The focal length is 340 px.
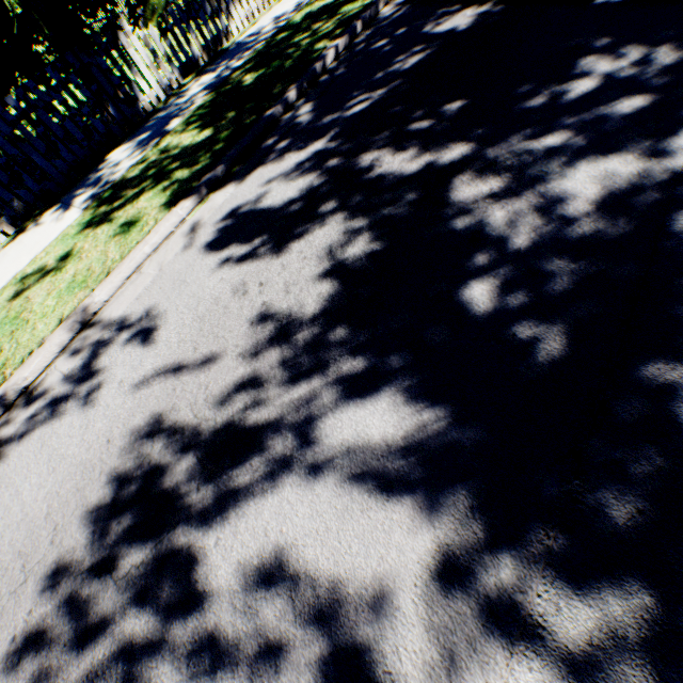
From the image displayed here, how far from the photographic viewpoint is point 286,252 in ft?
10.5

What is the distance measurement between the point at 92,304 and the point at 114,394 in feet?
4.26

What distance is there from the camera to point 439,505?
1.75 metres

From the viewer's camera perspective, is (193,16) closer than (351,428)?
No

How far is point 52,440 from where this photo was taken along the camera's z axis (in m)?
2.94

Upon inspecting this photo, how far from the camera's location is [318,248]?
3084 mm

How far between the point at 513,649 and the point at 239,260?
10.9 feet

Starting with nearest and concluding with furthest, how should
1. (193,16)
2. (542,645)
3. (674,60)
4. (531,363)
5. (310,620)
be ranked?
(542,645) < (310,620) < (531,363) < (674,60) < (193,16)

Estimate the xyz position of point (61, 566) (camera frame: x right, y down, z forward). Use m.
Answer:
(-1.87, 1.50, 2.29)

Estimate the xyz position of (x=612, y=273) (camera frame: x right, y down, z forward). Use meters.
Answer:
(1.65, -0.41, 2.08)

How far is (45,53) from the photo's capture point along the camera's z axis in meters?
17.8

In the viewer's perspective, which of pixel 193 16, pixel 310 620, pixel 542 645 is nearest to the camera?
pixel 542 645

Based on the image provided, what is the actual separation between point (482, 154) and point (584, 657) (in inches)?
132

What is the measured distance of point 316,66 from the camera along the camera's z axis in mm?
4973

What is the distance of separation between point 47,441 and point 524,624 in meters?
3.66

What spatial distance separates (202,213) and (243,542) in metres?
3.61

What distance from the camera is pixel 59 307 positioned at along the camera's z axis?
383 cm

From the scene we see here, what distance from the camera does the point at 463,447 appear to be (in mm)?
1853

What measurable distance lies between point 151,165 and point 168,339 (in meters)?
3.49

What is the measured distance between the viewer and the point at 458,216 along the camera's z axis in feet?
8.95

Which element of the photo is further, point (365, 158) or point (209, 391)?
point (365, 158)

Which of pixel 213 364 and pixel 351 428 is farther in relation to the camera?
pixel 213 364

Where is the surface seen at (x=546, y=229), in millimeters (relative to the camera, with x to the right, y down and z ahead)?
(1439, -781, 2393)
